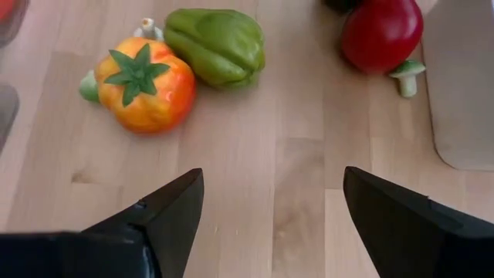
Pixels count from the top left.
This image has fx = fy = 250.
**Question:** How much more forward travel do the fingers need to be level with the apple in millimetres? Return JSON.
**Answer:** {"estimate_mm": 144}

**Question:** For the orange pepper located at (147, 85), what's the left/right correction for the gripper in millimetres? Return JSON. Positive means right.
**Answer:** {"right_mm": -86}

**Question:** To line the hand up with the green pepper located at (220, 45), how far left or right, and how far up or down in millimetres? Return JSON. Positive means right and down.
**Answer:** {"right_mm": -33, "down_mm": -56}

